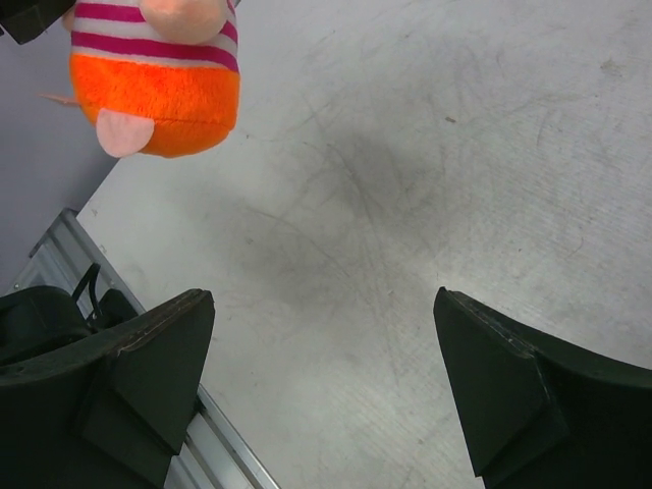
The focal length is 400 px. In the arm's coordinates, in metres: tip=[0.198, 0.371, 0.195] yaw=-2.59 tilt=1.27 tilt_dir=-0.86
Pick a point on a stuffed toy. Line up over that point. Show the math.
Stuffed toy: at (155, 73)
Spot straight below the gripper: (428, 348)
Gap right in the image ≈ -0.055 m
Gap up in the image ≈ 0.090 m
Image right, in the arm's axes = (cos(yaw), sin(yaw)) = (cos(-2.59), sin(-2.59)) = (-0.852, -0.524)
Image up, in the arm's axes = (-sin(yaw), cos(yaw)) = (0.524, -0.852)
Move = gap right × image right + gap up × image up = -0.055 × (-0.852, -0.524) + 0.090 × (0.524, -0.852) = (0.094, -0.048) m
New position = tip + move = (0.198, 0.371) + (0.094, -0.048) = (0.292, 0.323) m
Distance to move = √(0.094² + (-0.048)²) = 0.106 m
Already lined up (within 0.02 m)? 0.106 ≥ 0.02, so no
